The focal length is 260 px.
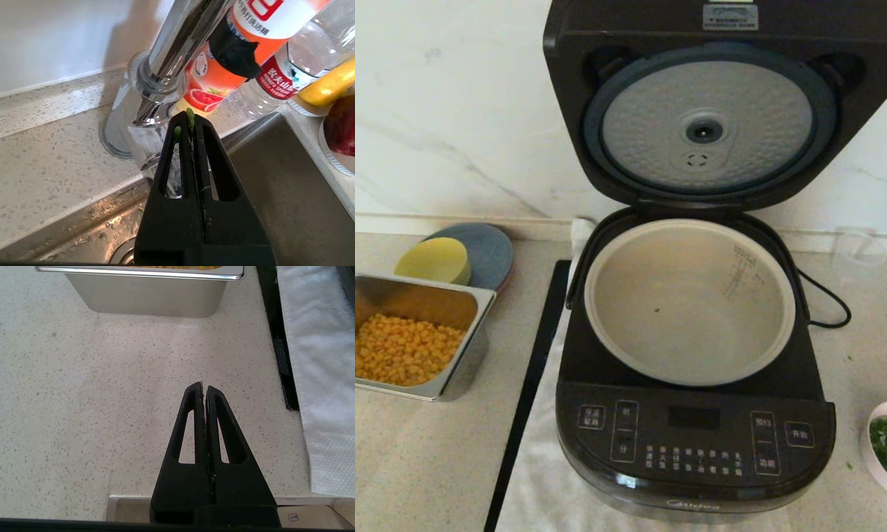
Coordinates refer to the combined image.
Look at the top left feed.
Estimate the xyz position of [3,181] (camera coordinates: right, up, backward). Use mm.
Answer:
(-151, -42, -213)

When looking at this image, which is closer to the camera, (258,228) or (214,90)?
(258,228)

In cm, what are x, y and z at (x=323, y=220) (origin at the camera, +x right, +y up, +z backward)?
(23.9, -14.4, -42.4)

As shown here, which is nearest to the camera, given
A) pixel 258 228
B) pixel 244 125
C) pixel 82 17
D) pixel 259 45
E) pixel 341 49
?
pixel 258 228

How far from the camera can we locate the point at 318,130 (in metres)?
0.41

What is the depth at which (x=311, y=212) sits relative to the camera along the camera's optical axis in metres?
0.44

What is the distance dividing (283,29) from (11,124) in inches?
9.03

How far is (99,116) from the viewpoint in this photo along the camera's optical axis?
268mm

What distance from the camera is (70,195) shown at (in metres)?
0.23

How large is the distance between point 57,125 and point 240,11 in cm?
19.2

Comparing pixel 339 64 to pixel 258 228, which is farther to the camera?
pixel 339 64

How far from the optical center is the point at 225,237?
2.82 inches

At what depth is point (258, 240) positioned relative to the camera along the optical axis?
70mm

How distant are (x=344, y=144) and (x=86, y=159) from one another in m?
0.35

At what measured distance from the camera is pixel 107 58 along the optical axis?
22.5cm

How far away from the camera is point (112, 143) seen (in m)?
0.26

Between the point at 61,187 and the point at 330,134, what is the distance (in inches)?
14.69

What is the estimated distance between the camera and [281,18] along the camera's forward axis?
184mm

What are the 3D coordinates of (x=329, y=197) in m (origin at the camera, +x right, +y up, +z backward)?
(0.236, -0.100, -0.402)

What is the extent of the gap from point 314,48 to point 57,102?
0.819ft

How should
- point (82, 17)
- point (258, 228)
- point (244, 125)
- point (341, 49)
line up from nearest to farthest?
point (258, 228)
point (82, 17)
point (341, 49)
point (244, 125)

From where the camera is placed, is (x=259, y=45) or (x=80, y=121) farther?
(x=80, y=121)

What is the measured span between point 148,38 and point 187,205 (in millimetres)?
194
